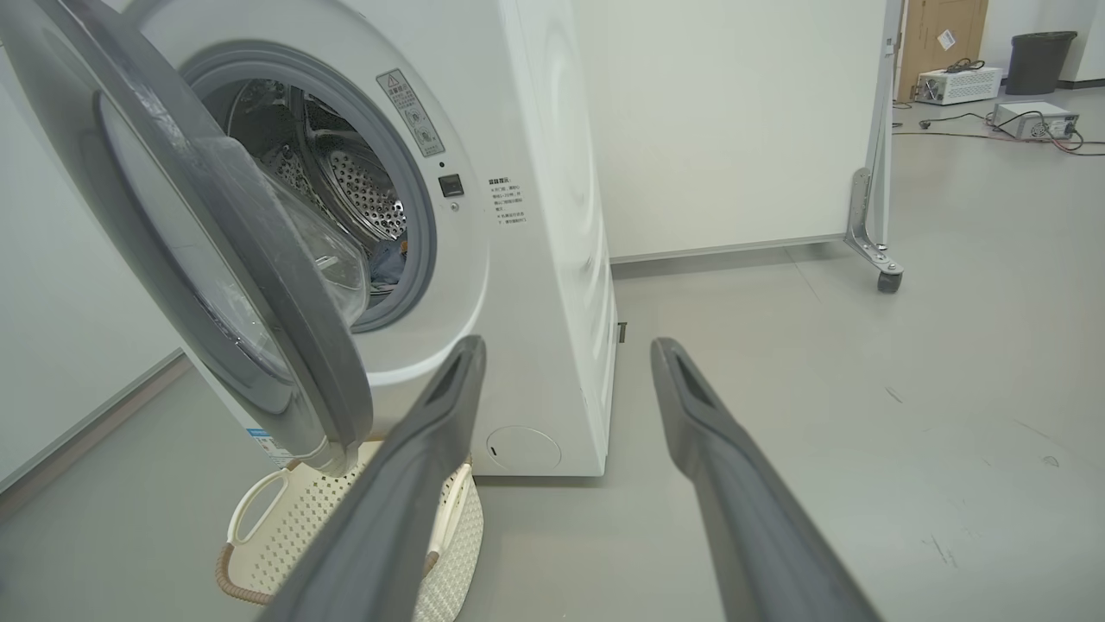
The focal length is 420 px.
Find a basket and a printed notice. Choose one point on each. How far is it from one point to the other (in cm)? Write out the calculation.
Basket: at (259, 555), depth ≈ 50.5 cm
Printed notice: at (504, 188), depth ≈ 39.5 cm
Gap in the image plane ≈ 52.4 cm
Depth gap = 50.5 − 39.5 = 11.0 cm
Straight-line distance = √(gap in the image plane² + depth gap²) = √(52.4² + 11.0²) = 53.5 cm
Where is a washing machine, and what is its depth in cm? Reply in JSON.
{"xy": [328, 154], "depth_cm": 74.9}
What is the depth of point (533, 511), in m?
0.600
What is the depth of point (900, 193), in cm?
126.6
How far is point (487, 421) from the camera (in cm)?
56.1
